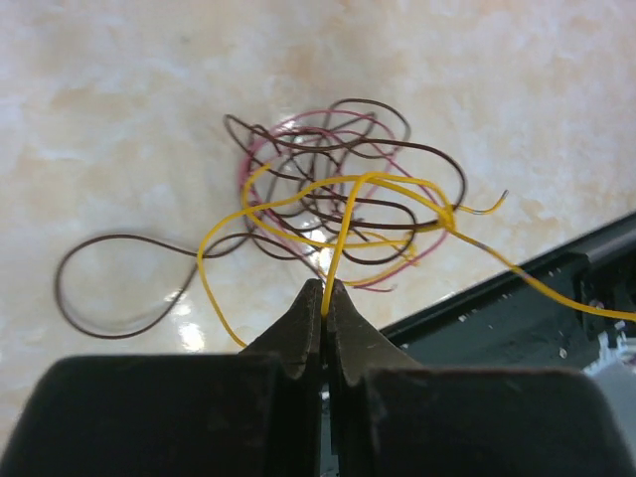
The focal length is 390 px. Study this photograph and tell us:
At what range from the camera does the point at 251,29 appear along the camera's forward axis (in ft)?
0.67

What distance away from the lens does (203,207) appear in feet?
0.68

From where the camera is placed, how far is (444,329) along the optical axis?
0.960 feet

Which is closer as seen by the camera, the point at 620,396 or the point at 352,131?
the point at 352,131

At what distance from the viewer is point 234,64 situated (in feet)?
0.66

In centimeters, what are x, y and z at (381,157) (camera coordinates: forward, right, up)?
(24.8, 3.7, 5.2)

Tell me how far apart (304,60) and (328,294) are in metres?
0.15

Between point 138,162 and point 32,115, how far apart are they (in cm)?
4.6

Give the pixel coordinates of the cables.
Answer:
(347, 214)

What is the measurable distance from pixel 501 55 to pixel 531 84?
37 mm

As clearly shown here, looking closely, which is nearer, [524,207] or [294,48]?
[294,48]

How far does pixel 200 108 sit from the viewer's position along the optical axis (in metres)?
0.20

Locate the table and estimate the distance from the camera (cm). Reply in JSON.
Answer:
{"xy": [120, 98], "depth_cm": 18.4}

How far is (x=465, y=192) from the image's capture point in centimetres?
28.1

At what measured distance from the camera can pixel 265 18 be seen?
205 mm

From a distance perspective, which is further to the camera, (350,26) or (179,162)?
(350,26)

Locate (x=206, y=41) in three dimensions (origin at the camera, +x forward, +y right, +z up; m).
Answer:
(0.195, -0.059, 0.100)

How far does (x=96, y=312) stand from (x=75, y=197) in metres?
0.06

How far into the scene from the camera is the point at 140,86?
0.612 feet
